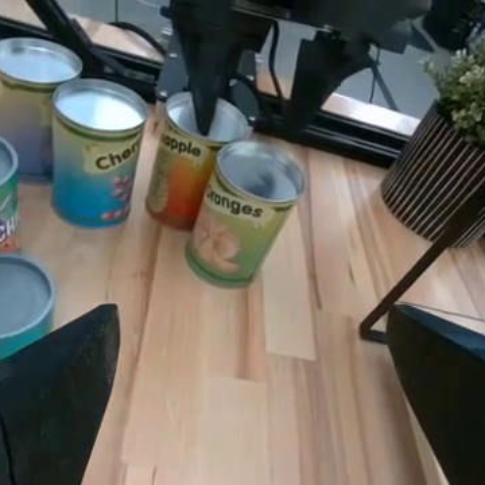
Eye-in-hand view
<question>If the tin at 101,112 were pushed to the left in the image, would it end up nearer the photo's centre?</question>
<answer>No.</answer>
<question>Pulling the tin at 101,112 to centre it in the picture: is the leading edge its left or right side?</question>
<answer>Right.</answer>
